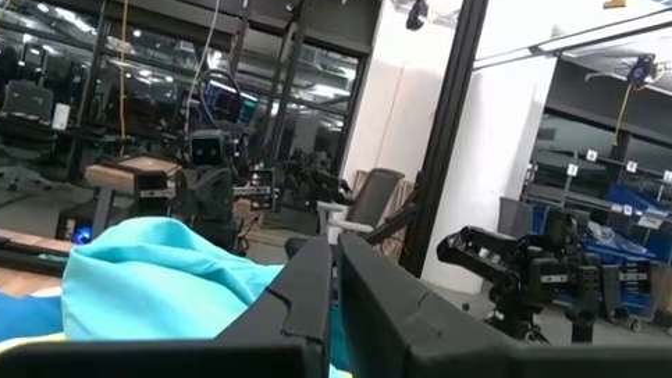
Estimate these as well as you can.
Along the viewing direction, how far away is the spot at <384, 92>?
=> Maybe 499.5 cm.
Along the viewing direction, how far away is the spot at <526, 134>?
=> Maybe 437.3 cm.
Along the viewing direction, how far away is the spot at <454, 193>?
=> Maybe 434.7 cm.
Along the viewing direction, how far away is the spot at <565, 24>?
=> Maybe 366.2 cm.
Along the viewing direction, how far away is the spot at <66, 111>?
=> Maybe 393.1 cm.
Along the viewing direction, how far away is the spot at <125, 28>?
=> Maybe 445.1 cm.
